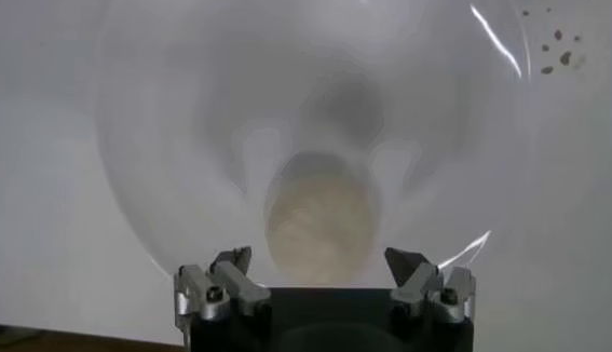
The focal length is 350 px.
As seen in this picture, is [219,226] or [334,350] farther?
[219,226]

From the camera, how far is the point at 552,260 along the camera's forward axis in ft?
1.027

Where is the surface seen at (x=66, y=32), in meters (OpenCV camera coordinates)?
(-0.171, -0.102, 0.247)

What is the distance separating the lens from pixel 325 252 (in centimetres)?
28.3

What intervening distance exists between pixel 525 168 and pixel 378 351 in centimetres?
24.3

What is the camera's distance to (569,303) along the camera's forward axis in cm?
32.3

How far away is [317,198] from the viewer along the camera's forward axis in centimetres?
27.8

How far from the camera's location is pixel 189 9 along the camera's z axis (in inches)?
9.71

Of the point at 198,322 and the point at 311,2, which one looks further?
the point at 311,2

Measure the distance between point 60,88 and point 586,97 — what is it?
0.417 metres

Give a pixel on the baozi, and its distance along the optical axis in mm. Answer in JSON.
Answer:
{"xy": [318, 218], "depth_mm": 279}

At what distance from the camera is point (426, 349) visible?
0.432 ft

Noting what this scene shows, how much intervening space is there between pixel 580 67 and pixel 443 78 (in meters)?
0.123

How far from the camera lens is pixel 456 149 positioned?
0.940ft

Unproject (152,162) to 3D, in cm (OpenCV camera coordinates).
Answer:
(-11.4, -1.0, 26.1)

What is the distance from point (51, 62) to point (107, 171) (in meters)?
0.086

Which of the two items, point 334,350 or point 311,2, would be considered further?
point 311,2

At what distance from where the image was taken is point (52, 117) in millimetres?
253
